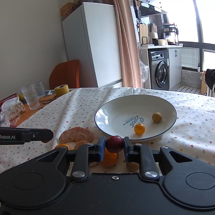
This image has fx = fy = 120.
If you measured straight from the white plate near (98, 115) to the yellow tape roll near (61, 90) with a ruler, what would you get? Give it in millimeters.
395 millimetres
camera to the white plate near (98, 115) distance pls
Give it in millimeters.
322 millimetres
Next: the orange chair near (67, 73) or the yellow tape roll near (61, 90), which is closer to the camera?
The yellow tape roll
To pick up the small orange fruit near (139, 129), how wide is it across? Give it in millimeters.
26 millimetres
